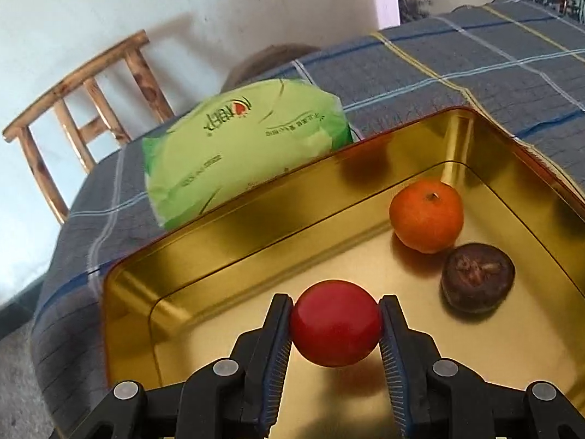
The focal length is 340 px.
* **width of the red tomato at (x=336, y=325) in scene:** 0.029 m
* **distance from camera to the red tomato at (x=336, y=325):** 0.099 m
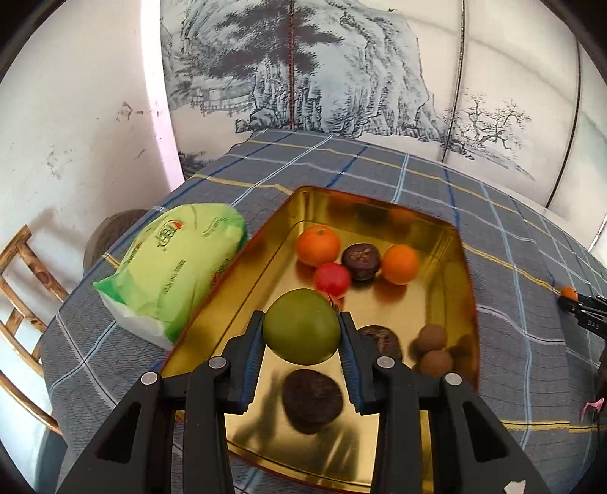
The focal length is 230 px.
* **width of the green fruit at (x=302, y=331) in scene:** 0.036 m
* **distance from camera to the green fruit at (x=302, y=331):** 0.094 m
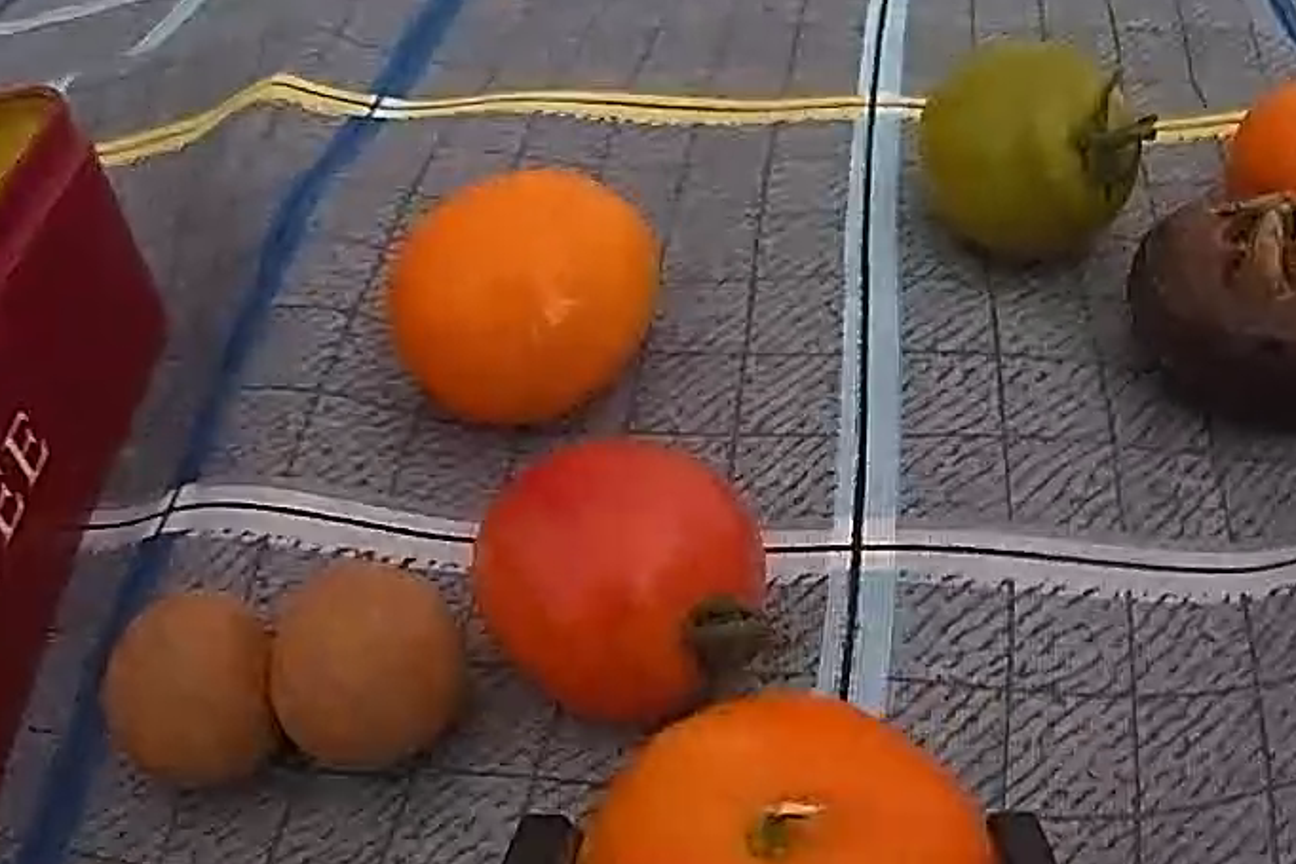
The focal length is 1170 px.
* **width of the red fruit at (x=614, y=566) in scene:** 0.032 m
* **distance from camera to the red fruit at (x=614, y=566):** 0.125 m
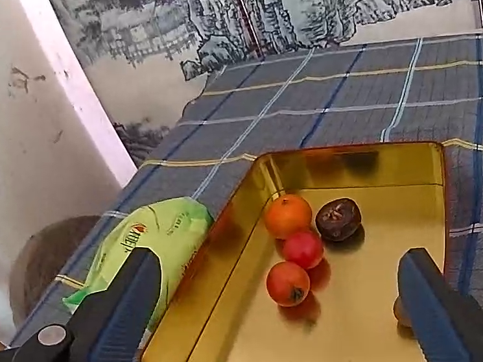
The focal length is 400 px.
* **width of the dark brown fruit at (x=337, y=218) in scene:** 0.038 m
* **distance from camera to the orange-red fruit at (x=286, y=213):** 0.327 m
